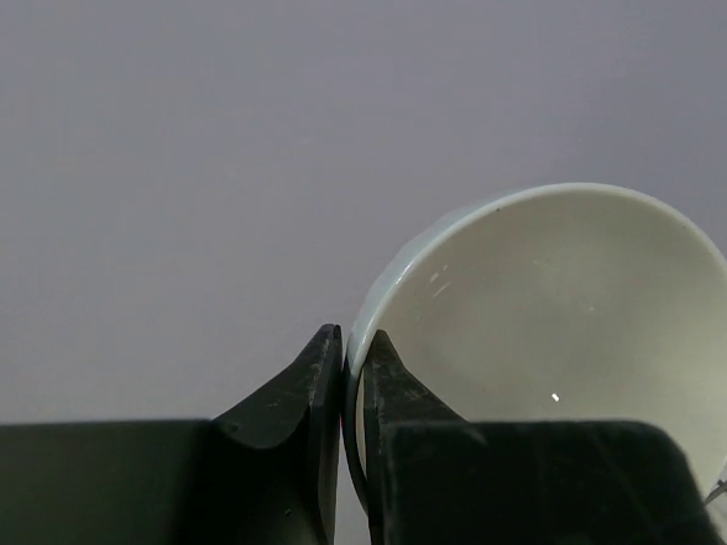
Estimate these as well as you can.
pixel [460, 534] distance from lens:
0.029m
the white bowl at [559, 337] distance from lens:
0.175m
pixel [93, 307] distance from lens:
0.247m
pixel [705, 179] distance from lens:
0.328m
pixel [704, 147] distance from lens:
0.312m
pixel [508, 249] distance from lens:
0.161m
